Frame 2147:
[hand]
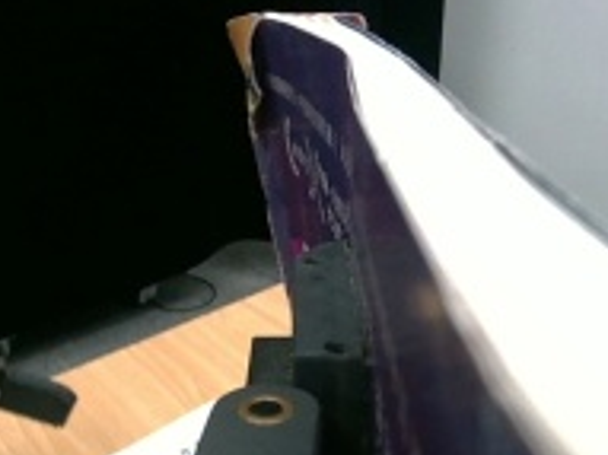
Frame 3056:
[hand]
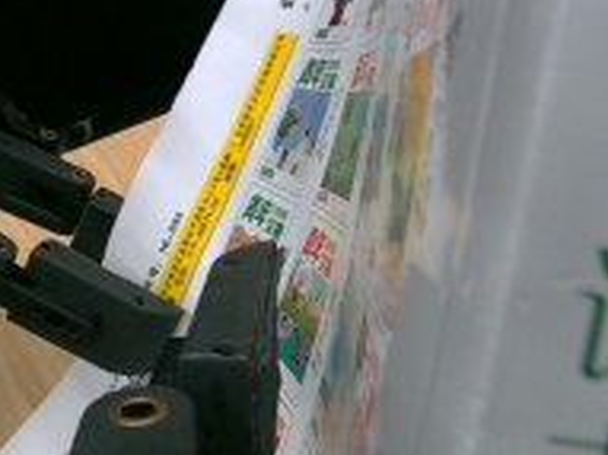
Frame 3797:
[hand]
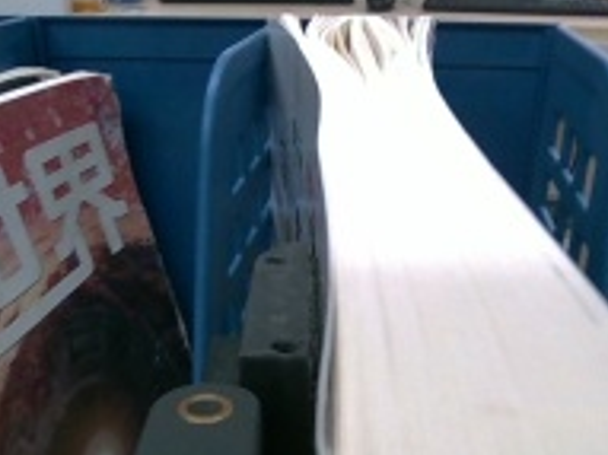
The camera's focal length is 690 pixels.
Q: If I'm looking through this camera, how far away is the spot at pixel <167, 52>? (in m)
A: approx. 0.22 metres
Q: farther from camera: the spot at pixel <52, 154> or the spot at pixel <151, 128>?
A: the spot at pixel <151, 128>
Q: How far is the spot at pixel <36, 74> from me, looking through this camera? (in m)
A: approx. 0.21 metres
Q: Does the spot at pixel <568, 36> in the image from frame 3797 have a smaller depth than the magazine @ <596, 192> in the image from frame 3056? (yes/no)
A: no
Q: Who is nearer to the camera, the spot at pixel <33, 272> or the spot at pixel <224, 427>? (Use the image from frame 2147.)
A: the spot at pixel <224, 427>
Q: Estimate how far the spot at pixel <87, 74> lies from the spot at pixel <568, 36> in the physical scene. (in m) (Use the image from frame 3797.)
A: approx. 0.14 metres
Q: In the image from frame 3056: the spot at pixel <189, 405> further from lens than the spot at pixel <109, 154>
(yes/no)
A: no
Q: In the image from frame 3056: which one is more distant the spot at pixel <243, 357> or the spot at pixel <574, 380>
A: the spot at pixel <243, 357>
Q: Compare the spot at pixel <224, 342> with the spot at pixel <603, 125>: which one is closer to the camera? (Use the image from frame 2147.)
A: the spot at pixel <224, 342>
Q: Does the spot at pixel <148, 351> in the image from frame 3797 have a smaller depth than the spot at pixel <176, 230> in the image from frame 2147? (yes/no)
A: yes
